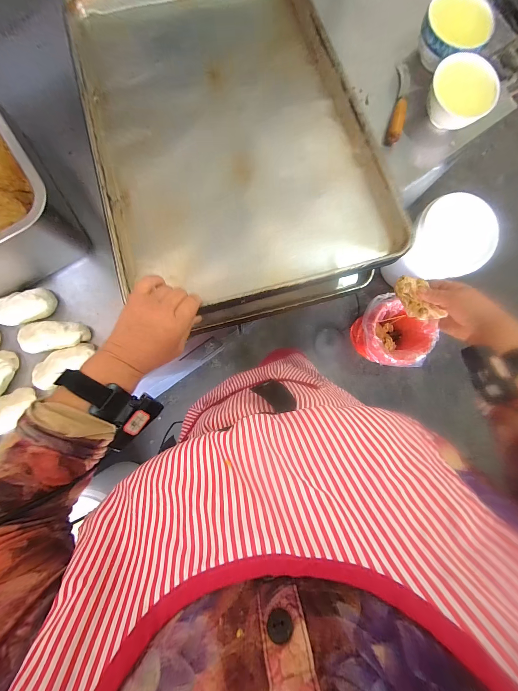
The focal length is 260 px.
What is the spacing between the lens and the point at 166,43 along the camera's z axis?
1.537 feet

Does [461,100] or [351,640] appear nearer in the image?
[351,640]

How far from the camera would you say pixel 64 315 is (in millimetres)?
491

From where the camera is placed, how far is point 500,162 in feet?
4.645

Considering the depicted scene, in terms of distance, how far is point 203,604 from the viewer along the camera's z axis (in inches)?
5.70

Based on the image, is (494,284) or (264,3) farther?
(494,284)

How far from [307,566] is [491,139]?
83.87 inches

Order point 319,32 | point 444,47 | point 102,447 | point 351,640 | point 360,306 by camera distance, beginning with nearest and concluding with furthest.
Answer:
point 351,640 < point 102,447 < point 319,32 < point 444,47 < point 360,306

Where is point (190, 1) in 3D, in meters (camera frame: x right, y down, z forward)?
(-0.125, -0.626, 0.476)

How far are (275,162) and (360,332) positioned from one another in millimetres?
888

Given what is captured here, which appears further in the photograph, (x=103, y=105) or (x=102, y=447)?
(x=103, y=105)

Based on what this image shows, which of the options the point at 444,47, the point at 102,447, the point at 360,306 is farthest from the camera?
the point at 360,306

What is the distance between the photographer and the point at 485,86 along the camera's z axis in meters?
0.488

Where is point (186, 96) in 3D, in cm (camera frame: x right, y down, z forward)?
(-12.1, -41.6, 43.8)

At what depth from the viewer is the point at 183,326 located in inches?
11.80

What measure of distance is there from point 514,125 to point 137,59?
1872mm

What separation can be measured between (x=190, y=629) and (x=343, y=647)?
7.6cm

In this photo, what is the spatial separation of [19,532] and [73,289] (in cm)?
40.9

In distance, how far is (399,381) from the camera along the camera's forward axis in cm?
132.5

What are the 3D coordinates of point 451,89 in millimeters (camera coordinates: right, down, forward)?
(360, -477, 489)

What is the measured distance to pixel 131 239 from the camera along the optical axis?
376 mm

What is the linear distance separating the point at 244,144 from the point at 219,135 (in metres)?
0.043

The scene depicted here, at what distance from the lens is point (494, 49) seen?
3.548ft
